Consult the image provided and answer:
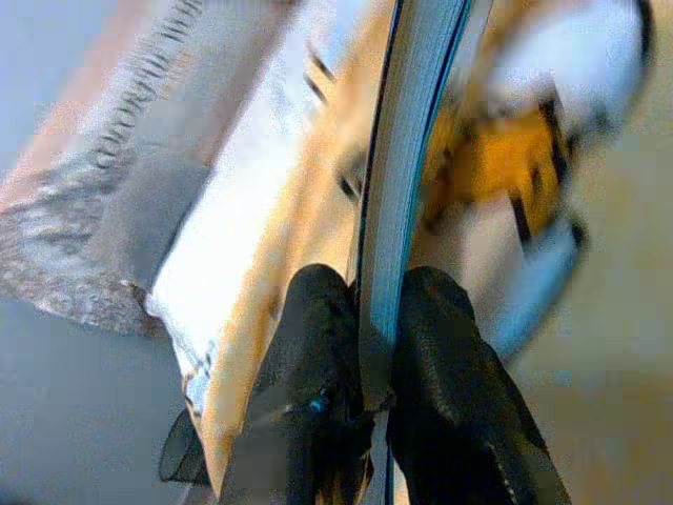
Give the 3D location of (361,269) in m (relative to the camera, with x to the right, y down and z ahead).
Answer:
(0.004, 0.003, 0.073)

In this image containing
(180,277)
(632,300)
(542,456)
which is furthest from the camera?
(180,277)

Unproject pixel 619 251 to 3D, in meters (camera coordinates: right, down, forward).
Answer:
(0.109, 0.000, 0.164)

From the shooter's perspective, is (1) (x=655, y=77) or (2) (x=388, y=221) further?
(1) (x=655, y=77)

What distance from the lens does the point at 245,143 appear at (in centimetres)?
95.8

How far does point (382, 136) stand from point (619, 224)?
14.9cm

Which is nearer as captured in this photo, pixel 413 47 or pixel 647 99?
pixel 413 47

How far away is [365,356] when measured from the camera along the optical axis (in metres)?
0.073

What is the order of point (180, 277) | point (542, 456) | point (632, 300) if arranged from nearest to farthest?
point (542, 456) < point (632, 300) < point (180, 277)

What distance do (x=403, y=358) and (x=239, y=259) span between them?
1.773 feet

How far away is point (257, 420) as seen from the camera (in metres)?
0.061

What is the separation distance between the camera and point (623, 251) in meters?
0.163

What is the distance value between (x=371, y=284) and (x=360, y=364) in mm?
13

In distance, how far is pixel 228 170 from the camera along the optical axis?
3.271 ft

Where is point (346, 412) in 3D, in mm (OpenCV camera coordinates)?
(1, 23, 62)

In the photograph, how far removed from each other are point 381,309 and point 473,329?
1.5 cm

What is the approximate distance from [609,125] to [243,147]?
2.828 feet

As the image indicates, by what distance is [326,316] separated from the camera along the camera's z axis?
70 millimetres

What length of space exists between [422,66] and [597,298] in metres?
0.142

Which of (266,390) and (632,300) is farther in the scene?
(632,300)

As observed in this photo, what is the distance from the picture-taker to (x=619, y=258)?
6.43 inches

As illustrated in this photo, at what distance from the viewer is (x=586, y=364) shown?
0.156m

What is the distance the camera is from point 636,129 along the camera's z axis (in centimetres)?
17.8
